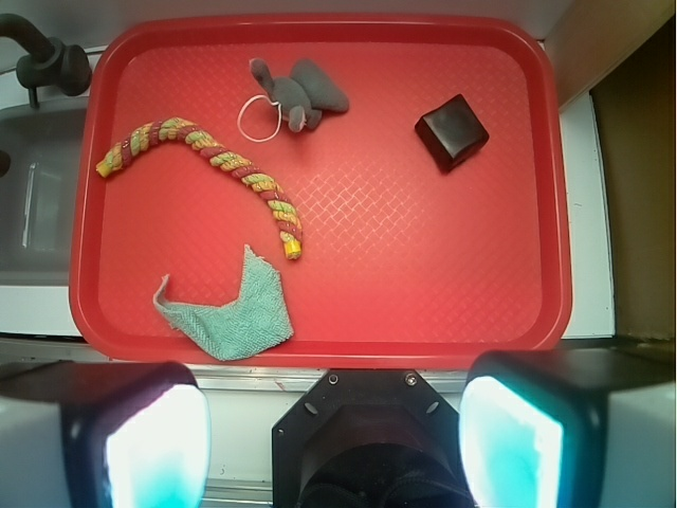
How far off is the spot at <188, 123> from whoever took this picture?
That's 0.30 m.

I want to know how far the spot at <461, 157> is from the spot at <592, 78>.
I'd say 0.12 m.

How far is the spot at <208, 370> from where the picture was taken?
I'd estimate 0.29 m.

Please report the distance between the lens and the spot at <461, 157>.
About 0.29 m from the camera.

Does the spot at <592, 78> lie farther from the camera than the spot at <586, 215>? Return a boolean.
false

